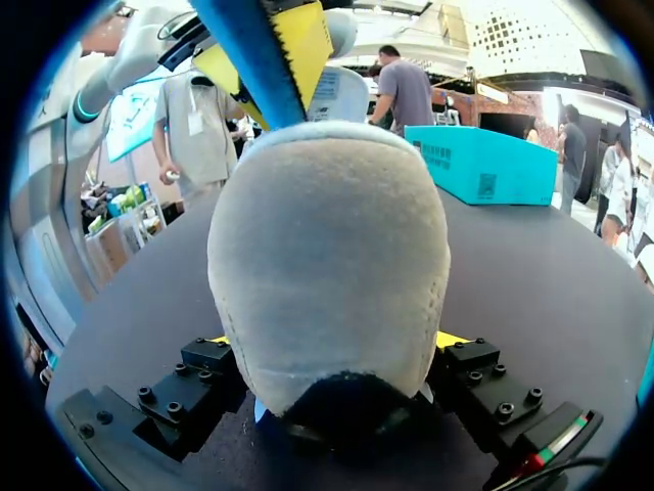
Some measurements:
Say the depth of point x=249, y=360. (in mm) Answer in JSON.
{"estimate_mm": 53}
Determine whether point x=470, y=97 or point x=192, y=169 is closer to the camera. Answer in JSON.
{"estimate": "point x=192, y=169"}
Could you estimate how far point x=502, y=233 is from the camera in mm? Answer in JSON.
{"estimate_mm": 238}
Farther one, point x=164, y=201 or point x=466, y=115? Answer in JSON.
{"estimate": "point x=466, y=115"}
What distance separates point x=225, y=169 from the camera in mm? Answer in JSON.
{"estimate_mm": 928}
